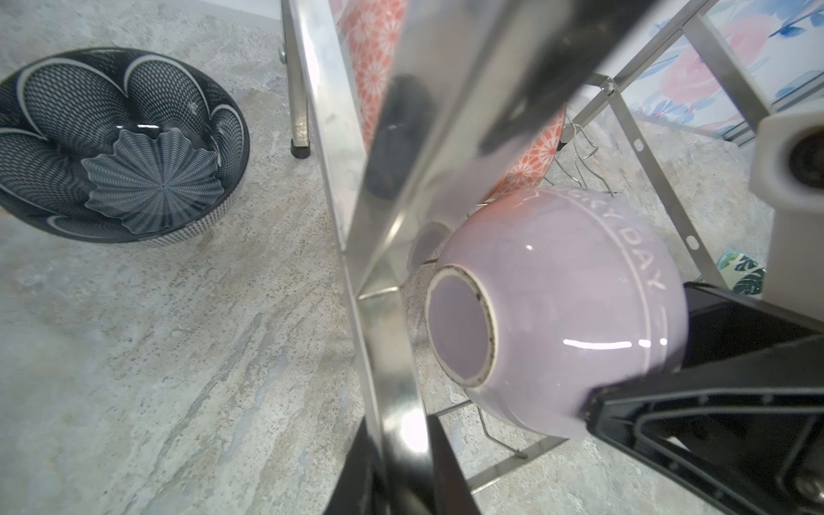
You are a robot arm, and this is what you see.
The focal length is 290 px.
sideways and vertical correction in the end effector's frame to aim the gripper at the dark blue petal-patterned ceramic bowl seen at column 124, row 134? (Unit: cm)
left by 17.9 cm, then up by 7.4 cm
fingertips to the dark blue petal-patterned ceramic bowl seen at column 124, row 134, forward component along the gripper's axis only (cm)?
14.3 cm
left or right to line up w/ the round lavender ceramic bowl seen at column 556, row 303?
right
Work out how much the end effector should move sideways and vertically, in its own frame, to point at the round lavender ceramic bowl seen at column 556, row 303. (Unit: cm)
right by 5.4 cm, then up by 3.1 cm
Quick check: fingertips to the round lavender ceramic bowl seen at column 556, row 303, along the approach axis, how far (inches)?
0.9 in
